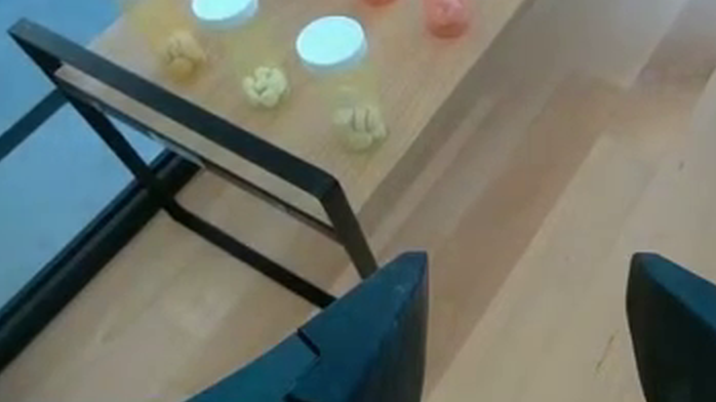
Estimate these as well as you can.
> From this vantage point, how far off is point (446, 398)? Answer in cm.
roughly 38.1cm
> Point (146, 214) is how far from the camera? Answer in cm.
roughly 49.9cm
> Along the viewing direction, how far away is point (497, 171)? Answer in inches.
roughly 18.2in
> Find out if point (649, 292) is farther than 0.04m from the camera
yep
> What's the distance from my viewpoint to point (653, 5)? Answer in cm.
roughly 51.8cm
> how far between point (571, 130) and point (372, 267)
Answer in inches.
roughly 8.9in
